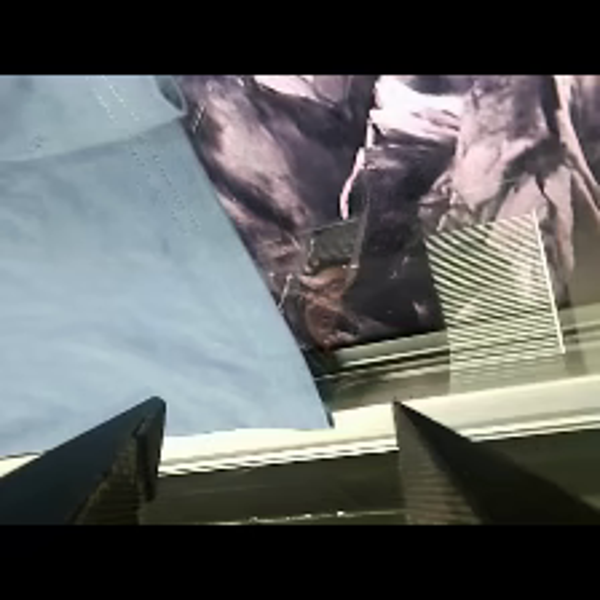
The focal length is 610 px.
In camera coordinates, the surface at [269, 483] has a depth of 0.373m.
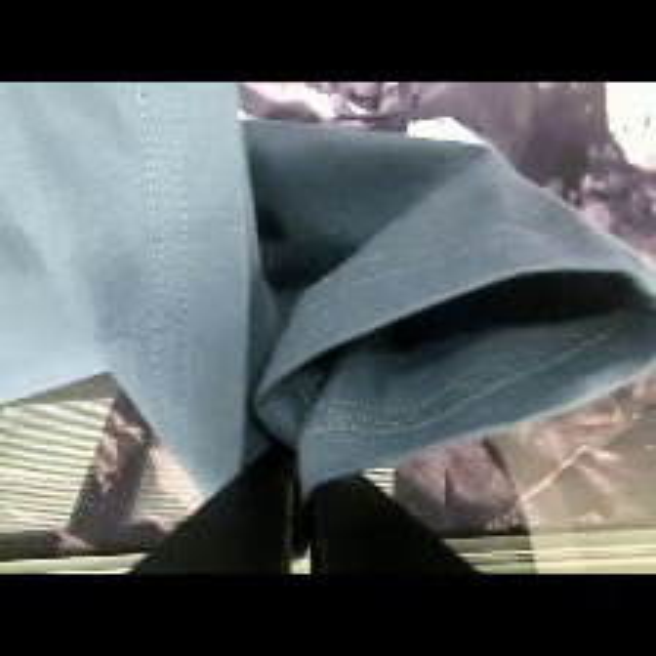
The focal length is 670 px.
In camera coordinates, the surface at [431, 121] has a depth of 0.186m.
